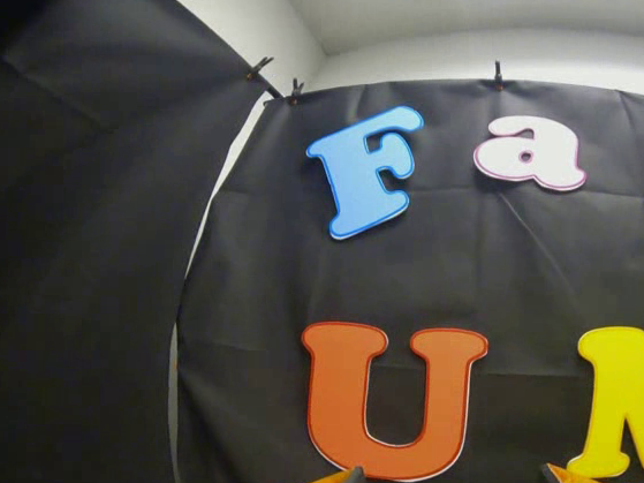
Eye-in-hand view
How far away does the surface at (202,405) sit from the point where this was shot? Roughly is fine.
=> 61cm
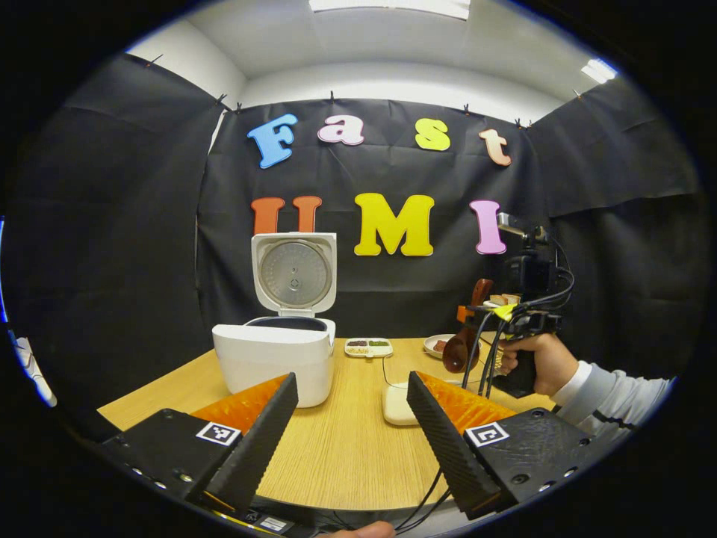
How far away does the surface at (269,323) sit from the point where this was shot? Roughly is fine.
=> 56cm
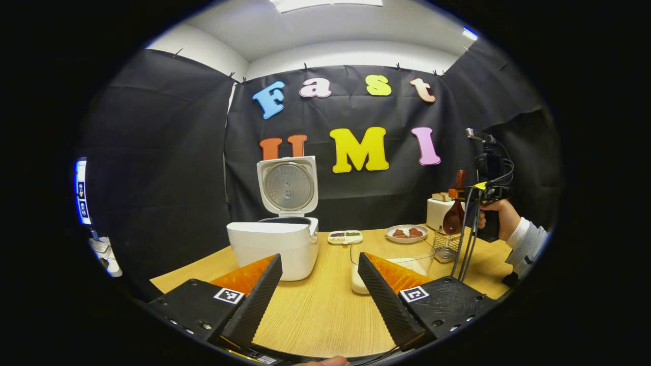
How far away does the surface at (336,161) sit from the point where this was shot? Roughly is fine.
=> 94cm
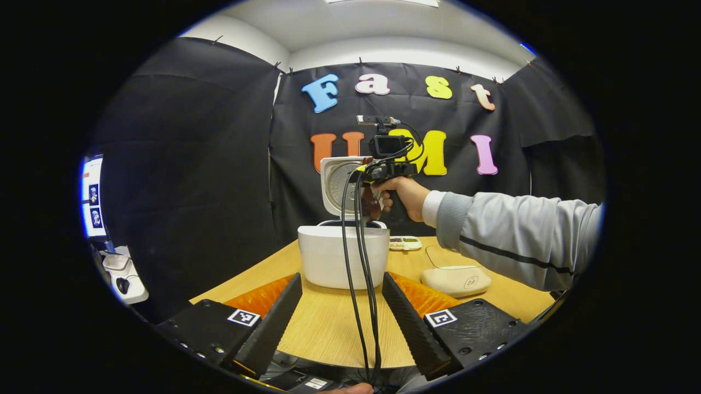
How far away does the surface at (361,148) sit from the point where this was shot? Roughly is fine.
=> 94cm
